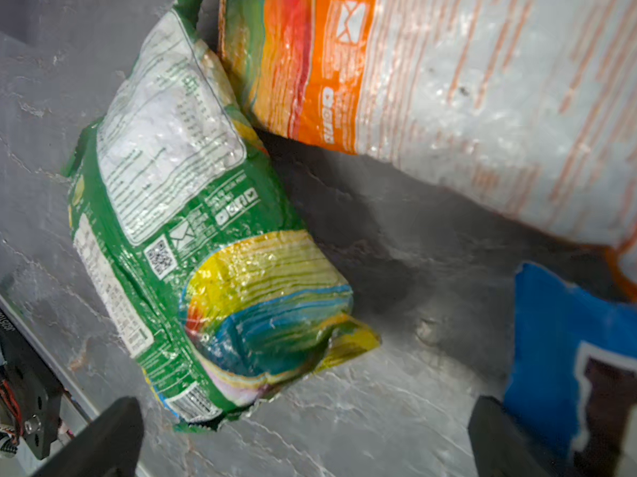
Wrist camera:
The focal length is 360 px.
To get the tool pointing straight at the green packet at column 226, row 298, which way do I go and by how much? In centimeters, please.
2.6 cm to the left, 1.2 cm up.
